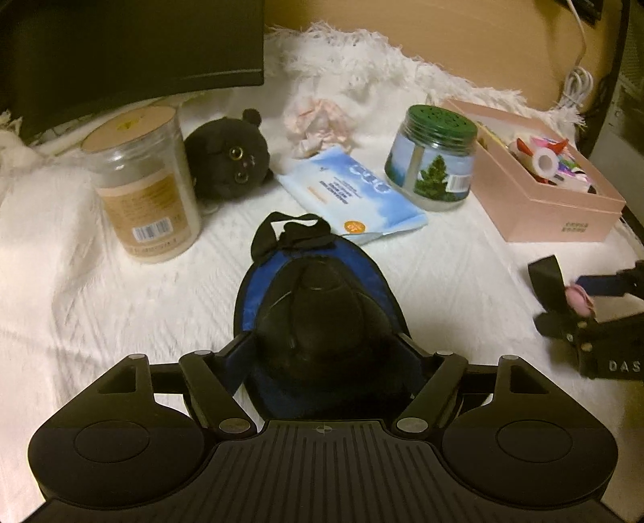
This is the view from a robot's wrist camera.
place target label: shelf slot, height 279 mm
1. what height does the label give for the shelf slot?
279 mm
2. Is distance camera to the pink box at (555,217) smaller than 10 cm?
no
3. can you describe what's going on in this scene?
a black gripper reaches in from the bottom toward a small black and blue bag with a handle loop. around it on a white cloth are a jar candle, a black plush toy, a pack of wipes, a green-lidded jar and an open pink box of odds and ends. part of a dark screen shows at the upper left.
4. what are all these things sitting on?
a white cloth with a fringed edge
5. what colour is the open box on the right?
pink
